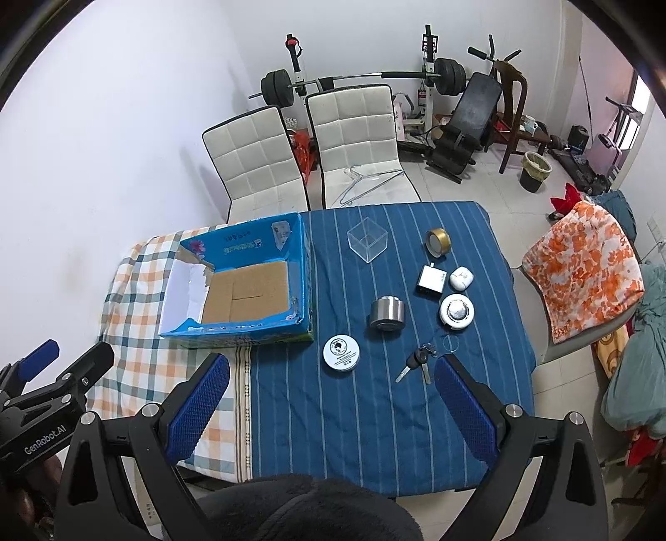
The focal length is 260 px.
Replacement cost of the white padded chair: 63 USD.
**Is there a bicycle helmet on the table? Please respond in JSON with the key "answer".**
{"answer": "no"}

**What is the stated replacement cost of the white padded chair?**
63 USD.

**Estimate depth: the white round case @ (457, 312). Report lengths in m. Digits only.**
0.458

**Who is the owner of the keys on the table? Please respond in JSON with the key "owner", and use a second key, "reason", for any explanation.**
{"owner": null, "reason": "The photo does not show who owns the keys, so this cannot be determined."}

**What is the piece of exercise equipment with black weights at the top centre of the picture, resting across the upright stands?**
A barbell.

